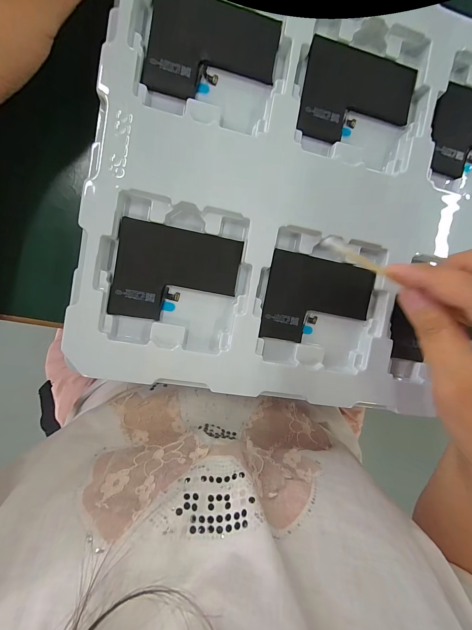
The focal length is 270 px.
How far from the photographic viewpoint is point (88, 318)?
0.164 meters

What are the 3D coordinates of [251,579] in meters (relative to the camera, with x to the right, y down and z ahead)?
(0.007, 0.115, 0.119)

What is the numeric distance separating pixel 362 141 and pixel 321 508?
0.237 m

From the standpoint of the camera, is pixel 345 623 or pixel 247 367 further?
pixel 247 367

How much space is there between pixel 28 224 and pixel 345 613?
0.271 meters

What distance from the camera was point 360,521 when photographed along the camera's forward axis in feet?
0.508

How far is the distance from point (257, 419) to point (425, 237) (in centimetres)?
18.8

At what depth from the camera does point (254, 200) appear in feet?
0.569

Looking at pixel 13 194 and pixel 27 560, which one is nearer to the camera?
pixel 27 560

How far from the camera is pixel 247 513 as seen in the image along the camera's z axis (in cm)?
14.3

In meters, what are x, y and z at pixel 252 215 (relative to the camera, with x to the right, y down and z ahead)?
(0.011, -0.063, 0.174)

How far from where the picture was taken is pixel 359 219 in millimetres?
184

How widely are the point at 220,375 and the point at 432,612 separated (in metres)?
0.150

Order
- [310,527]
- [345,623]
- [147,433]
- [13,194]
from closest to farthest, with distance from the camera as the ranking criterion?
[345,623] < [310,527] < [13,194] < [147,433]

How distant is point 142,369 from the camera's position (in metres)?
0.172

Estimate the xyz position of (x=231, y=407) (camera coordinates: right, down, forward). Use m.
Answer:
(-0.004, 0.081, 0.238)

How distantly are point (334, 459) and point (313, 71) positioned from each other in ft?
0.876

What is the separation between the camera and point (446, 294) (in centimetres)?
13.7

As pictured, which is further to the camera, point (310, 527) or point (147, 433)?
point (147, 433)

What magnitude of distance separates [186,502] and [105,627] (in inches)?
2.00

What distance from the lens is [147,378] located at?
0.567 ft

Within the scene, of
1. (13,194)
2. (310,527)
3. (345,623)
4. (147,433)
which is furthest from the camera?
(147,433)

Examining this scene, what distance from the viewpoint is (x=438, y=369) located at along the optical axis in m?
0.146
